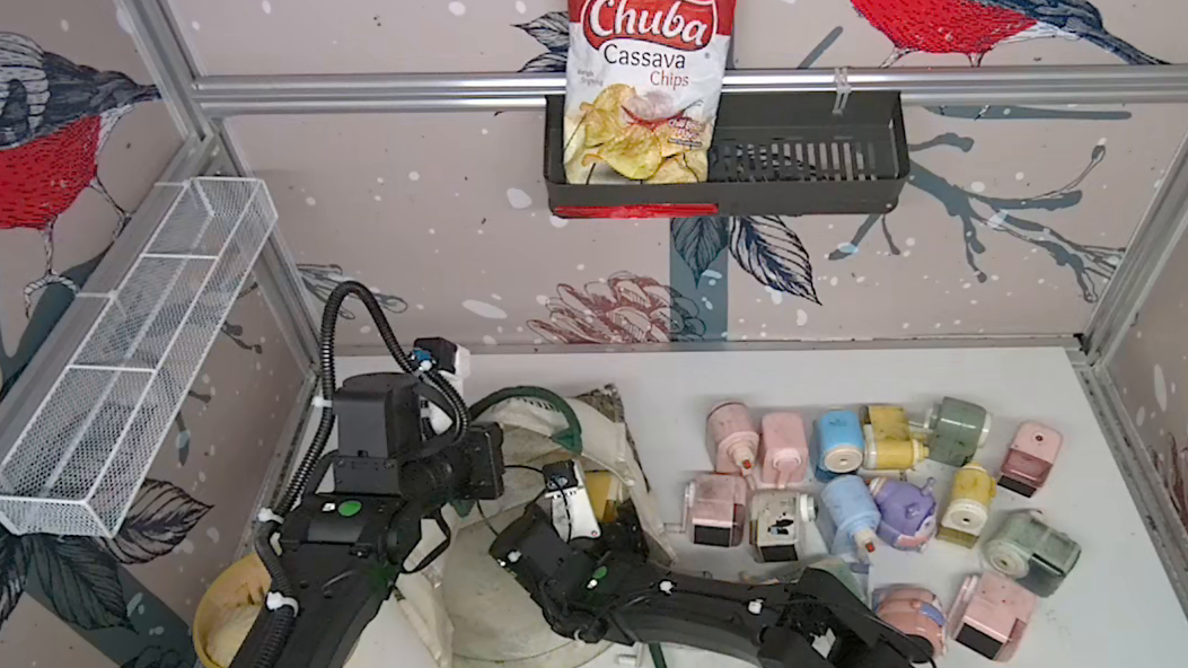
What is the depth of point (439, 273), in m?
1.170
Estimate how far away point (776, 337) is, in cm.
127.3
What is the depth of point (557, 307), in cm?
123.1
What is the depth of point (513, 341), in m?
1.270
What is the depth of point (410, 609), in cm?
90.5
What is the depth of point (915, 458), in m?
1.065
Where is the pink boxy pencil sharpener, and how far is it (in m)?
(995, 615), 0.898 m
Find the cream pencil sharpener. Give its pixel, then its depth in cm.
(783, 521), 97.7 cm
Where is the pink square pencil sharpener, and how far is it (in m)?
(1029, 455), 1.032 m
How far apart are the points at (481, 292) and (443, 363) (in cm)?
50.7
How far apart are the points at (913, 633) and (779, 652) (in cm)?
31.5
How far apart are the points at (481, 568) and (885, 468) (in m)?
0.531
